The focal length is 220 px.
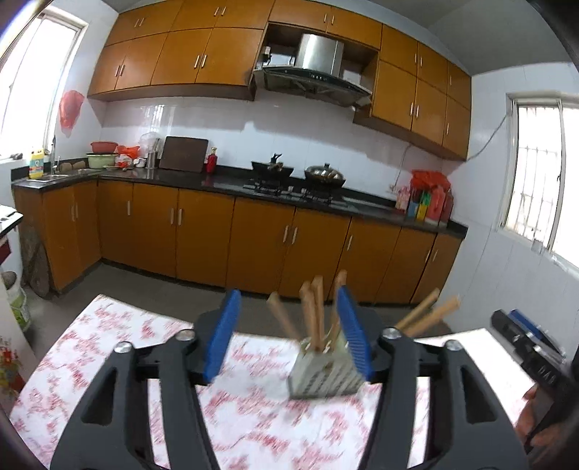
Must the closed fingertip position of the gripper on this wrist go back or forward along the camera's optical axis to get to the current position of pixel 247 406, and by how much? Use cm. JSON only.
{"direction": "forward", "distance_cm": 14.0}

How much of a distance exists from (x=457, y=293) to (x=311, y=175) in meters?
1.640

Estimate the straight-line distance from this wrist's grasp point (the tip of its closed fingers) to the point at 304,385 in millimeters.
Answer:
250

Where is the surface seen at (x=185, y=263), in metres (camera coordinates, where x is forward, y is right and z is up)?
(1.451, -0.729, -0.202)

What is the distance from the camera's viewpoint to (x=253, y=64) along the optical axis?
3.993ft

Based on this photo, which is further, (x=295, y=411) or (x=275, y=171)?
(x=275, y=171)

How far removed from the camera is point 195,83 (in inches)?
48.65

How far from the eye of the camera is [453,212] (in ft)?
5.667

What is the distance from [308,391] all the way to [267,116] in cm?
188.8

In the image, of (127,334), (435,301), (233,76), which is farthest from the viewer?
(435,301)

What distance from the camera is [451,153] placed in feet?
5.103

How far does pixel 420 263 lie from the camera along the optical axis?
62.59 inches

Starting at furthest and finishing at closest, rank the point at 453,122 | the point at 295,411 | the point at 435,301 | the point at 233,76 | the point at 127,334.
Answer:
the point at 435,301 > the point at 453,122 > the point at 233,76 > the point at 127,334 > the point at 295,411

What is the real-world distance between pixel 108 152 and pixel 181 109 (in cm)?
78.2

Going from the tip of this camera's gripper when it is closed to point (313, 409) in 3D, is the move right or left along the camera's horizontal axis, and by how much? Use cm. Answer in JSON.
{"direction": "right", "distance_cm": 4.1}

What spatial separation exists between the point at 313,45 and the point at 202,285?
2046mm

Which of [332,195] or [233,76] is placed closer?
[233,76]

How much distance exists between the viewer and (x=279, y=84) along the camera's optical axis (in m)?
1.442

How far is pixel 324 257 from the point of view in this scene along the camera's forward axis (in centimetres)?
150.9

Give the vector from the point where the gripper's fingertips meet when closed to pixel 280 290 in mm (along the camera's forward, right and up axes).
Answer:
(1442, -58, -360)

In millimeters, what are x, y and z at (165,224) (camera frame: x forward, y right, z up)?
(1343, -827, 71)

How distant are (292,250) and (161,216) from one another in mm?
918

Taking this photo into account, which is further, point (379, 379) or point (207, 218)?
point (207, 218)

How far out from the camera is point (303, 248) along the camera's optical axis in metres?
1.475

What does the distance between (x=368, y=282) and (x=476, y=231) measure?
1.095 m

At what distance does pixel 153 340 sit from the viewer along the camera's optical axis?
337 millimetres

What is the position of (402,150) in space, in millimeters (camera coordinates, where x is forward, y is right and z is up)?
(1849, 1094, 813)
